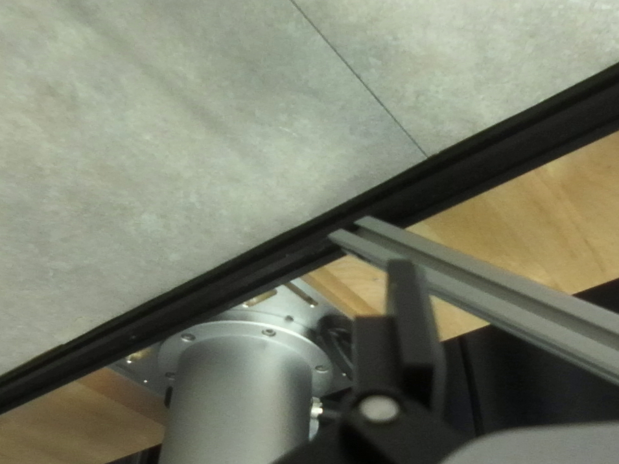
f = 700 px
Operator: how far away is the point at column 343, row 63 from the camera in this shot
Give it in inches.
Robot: 12.1in.
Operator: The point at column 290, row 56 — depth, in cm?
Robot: 30.6cm.
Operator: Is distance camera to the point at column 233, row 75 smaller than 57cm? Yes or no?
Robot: Yes.
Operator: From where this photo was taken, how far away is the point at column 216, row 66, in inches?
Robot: 12.3in.
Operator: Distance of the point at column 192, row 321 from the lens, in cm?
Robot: 44.3cm.
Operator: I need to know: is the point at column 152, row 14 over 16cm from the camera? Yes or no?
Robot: Yes.
